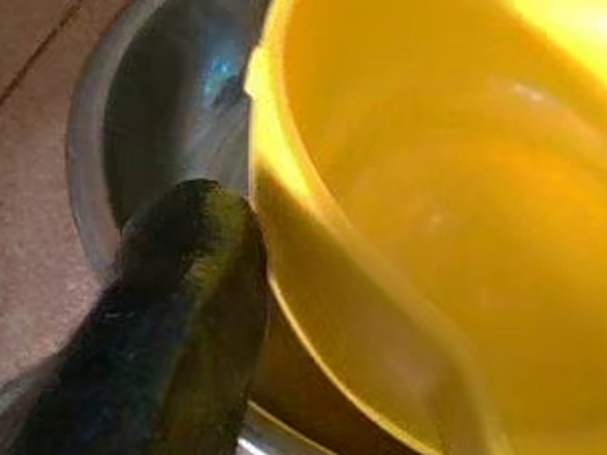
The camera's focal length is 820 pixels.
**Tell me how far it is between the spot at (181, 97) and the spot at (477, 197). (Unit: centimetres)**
roughly 7.2 cm

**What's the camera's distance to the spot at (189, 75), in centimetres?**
19.0 cm, roughly.

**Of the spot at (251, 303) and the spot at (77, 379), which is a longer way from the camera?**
the spot at (251, 303)

